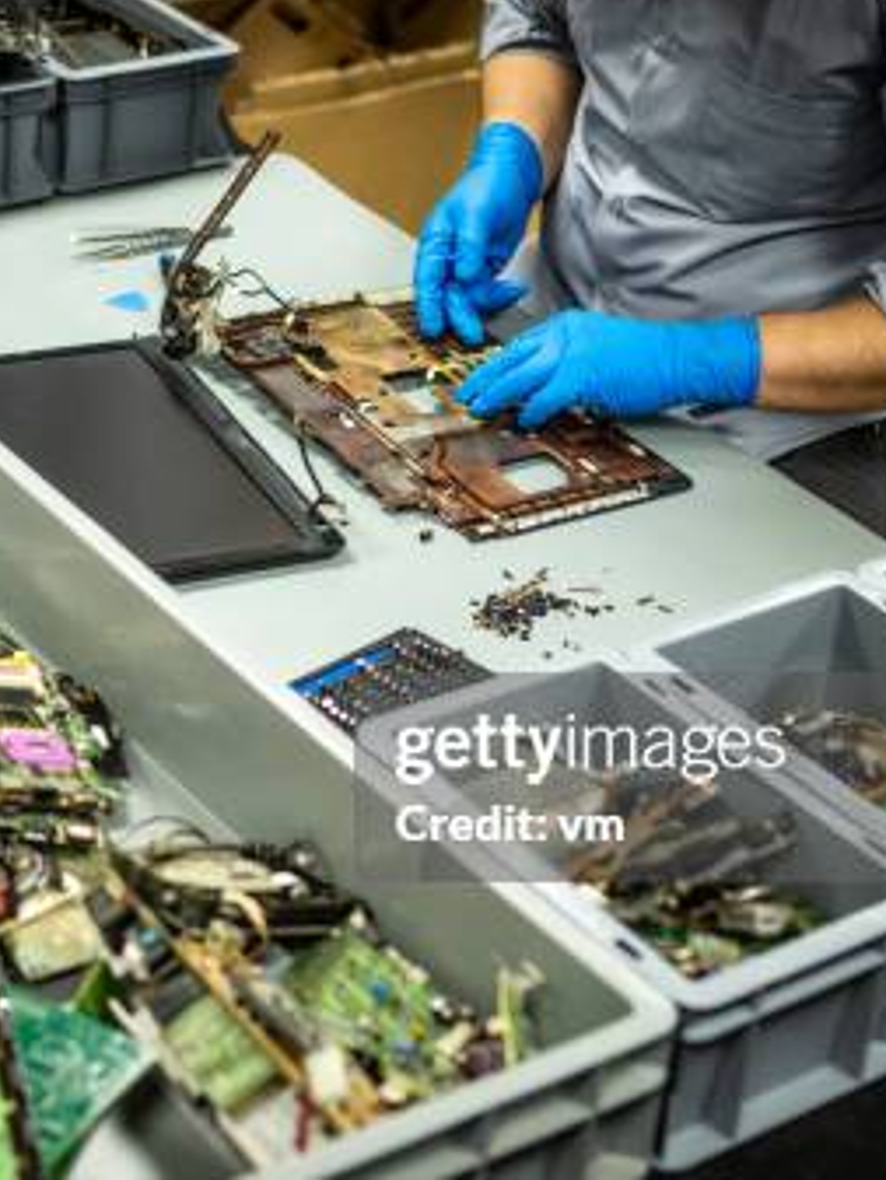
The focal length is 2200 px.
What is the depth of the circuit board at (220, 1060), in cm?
134.3
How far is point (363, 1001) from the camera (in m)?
1.406
